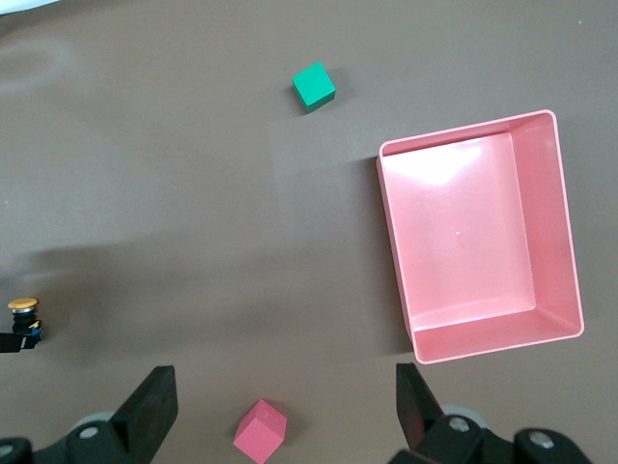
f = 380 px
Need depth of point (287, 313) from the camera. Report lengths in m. around 0.636 meters
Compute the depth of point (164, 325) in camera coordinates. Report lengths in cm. around 64.4 centimeters
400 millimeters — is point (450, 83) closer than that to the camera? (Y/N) N
